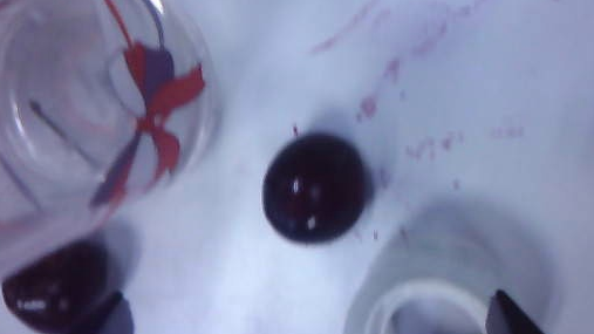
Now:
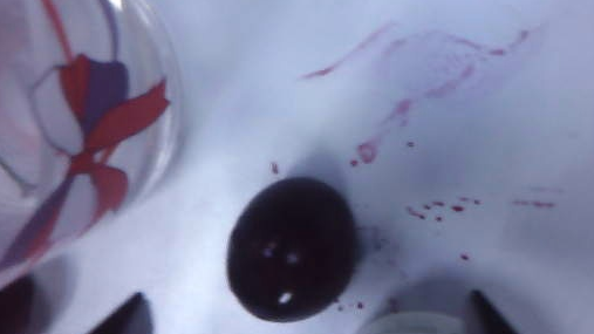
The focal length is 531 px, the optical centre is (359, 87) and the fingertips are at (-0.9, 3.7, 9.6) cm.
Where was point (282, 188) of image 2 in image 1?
[302, 141]
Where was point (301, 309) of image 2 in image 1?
[325, 234]
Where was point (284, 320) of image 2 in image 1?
[313, 244]
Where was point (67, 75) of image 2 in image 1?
[129, 57]
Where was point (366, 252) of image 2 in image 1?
[375, 190]
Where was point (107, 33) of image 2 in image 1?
[154, 28]
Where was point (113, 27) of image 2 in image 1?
[158, 24]
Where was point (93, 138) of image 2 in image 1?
[152, 106]
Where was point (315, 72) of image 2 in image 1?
[319, 45]
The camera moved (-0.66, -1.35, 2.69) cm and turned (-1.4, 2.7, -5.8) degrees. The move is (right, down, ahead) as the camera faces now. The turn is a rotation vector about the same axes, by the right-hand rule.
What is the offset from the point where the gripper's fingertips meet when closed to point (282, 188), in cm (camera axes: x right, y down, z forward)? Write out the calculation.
In image 1: (302, 141)
Lens distortion: small
With the camera's turn undone = (302, 141) rotated by (1.4, -2.7, 5.8) degrees = (272, 121)
Parallax in y = 121 − 188 = -67 px
Pixels from centre = 121 − 87 = 34 px
Depth = (focal length × move down − pixels from centre × move ahead) / parallax = (531 × (-1.35) − 34 × 2.69) / (-67) = (-716.85 − 91.46) / (-67) = -808.31 / (-67) = 12.1 cm
Right of the camera = (x − centre x) × depth / focal length = (282 − 359) × 12.1 / 531 = -1.8 cm
Down from the camera = (y − centre y) × depth / focal length = (188 − 87) × 12.1 / 531 = 2.3 cm
Offset = (right, down, depth) − fingertips = (-1.8, 2.3, 12.1) − (-0.9, 3.7, 9.6) = (-0.9, -1.4, 2.5) cm
Is that point where the fingertips would close? no
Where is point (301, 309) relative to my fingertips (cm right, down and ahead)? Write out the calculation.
In image 1: (325, 234)
Lens distortion: small
With the camera's turn undone = (325, 234) rotated by (1.4, -2.7, 5.8) degrees = (286, 215)
Parallax in y = 215 − 309 = -94 px
Pixels from centre = 215 − 87 = 128 px
Depth = (focal length × move down − pixels from centre × move ahead) / parallax = (531 × (-1.35) − 128 × 2.69) / (-94) = (-716.85 − 344.32) / (-94) = -1061.17 / (-94) = 11.3 cm
Right of the camera = (x − centre x) × depth / focal length = (301 − 359) × 11.3 / 531 = -1.2 cm
Down from the camera = (y − centre y) × depth / focal length = (309 − 87) × 11.3 / 531 = 4.7 cm
Offset = (right, down, depth) − fingertips = (-1.2, 4.7, 11.3) − (-0.9, 3.7, 9.6) = (-0.3, 1.0, 1.7) cm
Is that point where the fingertips would close? maybe
